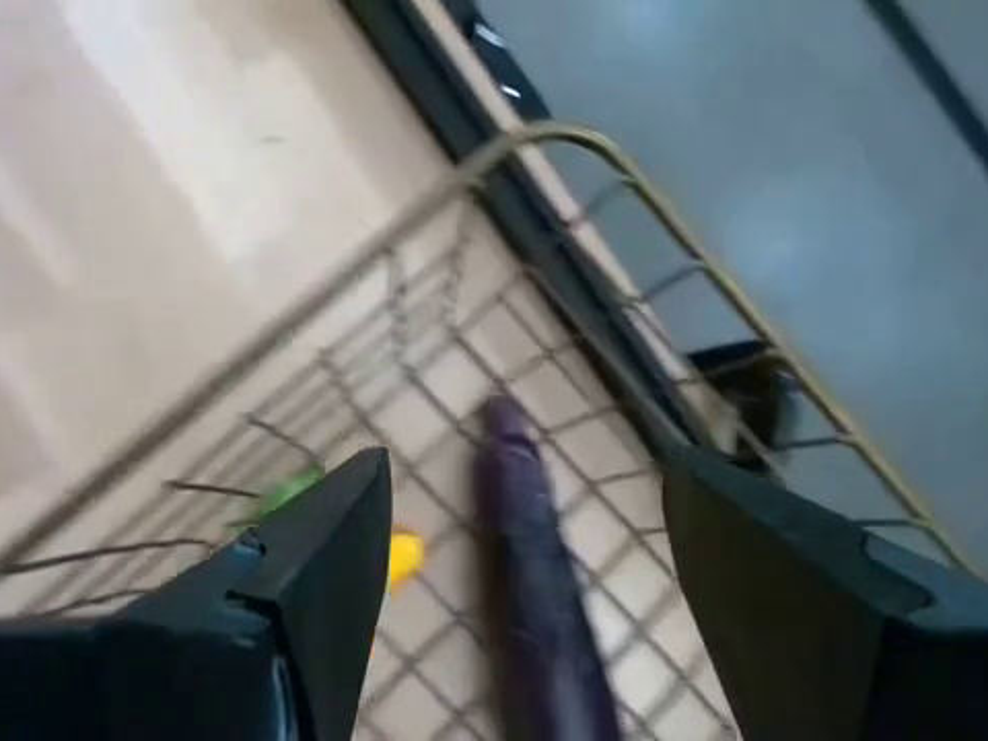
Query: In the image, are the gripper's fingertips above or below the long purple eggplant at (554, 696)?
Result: In the image, the gripper's fingertips are above the long purple eggplant at (554, 696).
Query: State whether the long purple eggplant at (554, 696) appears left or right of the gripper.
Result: Easy: right.
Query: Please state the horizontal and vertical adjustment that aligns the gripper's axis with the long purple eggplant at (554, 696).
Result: It's 0.025m to the right and 0.129m down in the gripper's frame.
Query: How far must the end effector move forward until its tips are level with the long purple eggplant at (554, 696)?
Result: About 0.079m.
